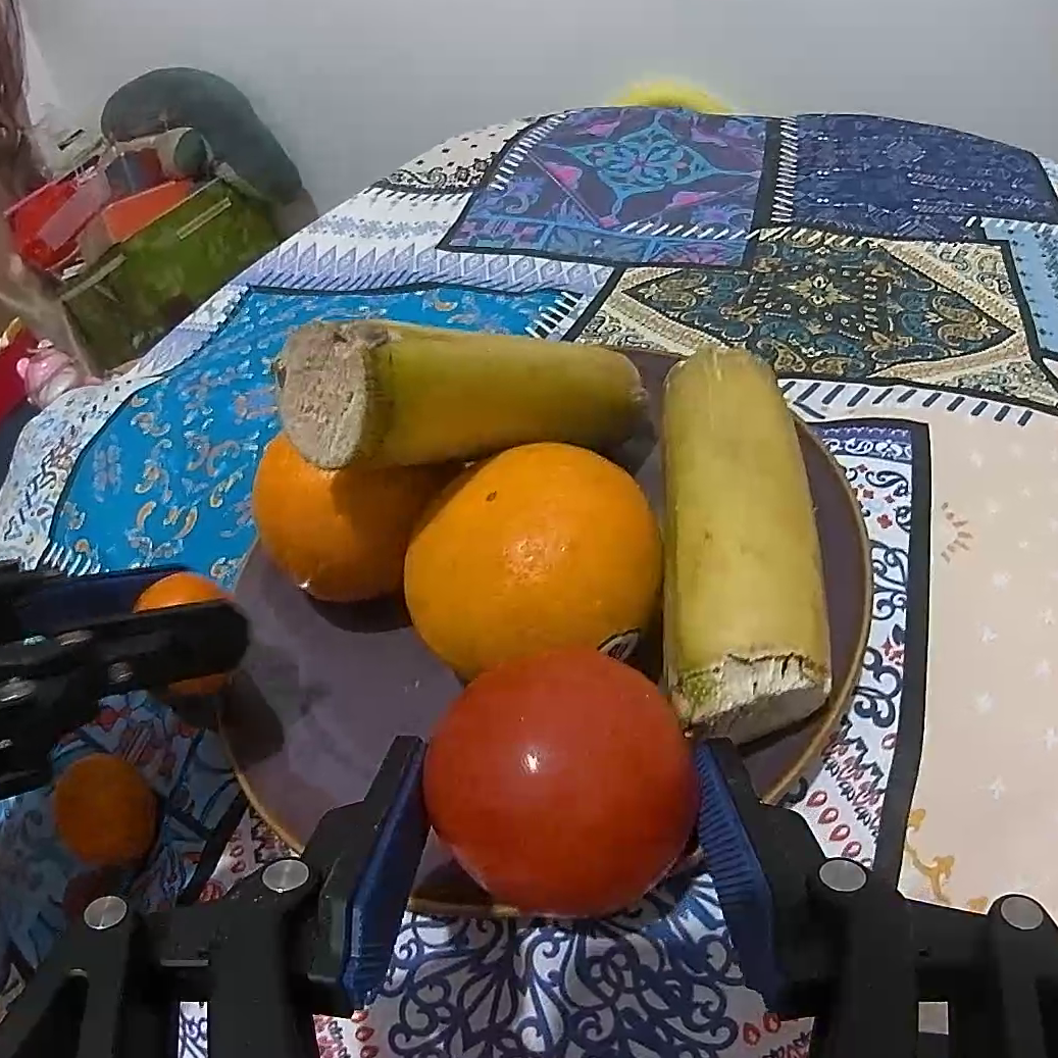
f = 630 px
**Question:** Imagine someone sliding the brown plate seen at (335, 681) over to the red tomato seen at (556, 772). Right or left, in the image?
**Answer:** right

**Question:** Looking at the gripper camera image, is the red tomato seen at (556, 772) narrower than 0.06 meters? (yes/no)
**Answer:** yes

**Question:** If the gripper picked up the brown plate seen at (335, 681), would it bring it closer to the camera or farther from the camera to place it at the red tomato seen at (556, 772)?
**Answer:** closer

